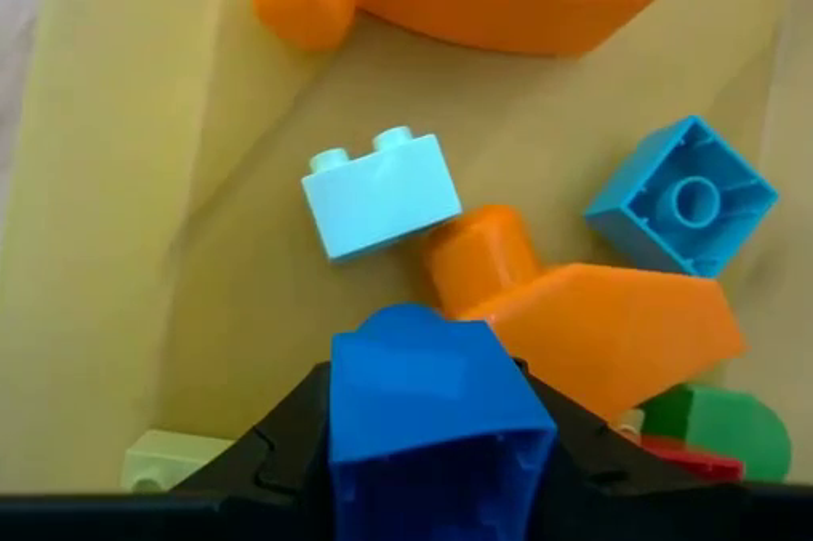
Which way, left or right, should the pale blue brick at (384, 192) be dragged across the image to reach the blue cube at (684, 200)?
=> right
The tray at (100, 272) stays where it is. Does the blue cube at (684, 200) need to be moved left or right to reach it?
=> left
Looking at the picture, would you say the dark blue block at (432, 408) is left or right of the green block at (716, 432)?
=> left
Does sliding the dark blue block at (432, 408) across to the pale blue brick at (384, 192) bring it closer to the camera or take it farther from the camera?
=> farther
